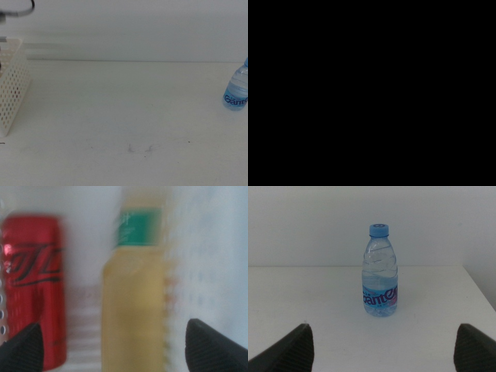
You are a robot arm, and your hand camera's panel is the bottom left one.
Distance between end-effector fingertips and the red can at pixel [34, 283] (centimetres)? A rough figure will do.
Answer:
Approximately 12 cm
